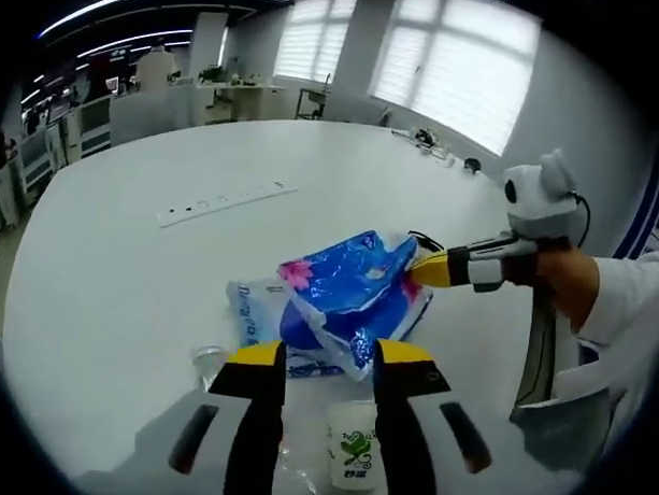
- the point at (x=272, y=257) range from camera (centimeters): 31
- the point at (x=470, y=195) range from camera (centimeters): 81
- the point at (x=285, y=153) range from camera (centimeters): 62
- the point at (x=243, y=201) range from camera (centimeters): 40
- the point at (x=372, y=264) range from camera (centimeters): 20
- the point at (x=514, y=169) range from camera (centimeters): 15
